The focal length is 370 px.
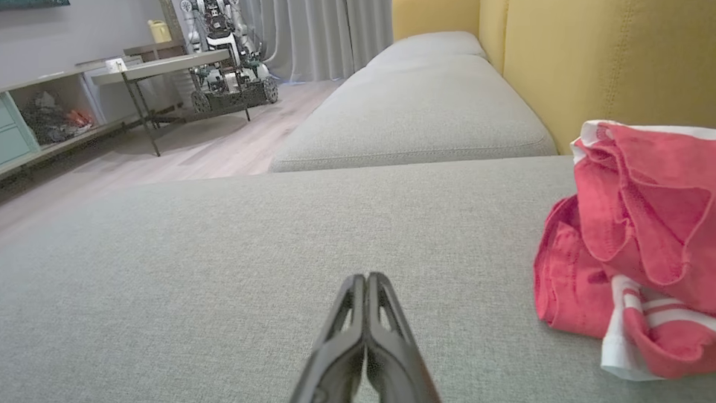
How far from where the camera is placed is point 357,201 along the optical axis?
1.317ft

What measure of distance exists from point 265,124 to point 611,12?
2.251m

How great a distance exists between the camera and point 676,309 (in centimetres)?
17.0

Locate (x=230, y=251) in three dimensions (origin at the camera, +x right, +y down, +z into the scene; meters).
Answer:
(-0.122, 0.048, 0.349)

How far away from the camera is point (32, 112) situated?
2.231 m

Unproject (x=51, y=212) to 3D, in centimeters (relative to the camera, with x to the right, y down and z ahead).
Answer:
(-136.5, 4.7, 162.5)

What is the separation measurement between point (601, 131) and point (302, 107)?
9.155ft

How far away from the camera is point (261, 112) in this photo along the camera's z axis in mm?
2877

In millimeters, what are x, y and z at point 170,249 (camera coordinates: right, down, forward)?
(-191, 48, 371)

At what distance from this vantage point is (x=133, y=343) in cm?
26.4

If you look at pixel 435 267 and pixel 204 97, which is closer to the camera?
pixel 435 267

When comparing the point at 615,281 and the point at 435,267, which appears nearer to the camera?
the point at 615,281

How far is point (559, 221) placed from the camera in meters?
0.271

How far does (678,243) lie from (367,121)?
654 mm

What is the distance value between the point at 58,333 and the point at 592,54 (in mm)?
750

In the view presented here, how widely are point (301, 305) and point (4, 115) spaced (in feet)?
7.915

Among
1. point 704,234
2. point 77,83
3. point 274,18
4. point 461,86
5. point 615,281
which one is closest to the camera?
point 704,234

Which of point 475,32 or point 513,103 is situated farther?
point 475,32

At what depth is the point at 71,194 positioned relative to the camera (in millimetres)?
1810

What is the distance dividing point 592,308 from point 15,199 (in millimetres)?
2526

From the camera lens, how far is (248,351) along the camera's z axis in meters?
0.238

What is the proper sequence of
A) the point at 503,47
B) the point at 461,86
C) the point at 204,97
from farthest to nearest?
the point at 204,97
the point at 503,47
the point at 461,86

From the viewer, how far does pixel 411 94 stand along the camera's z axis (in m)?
0.923
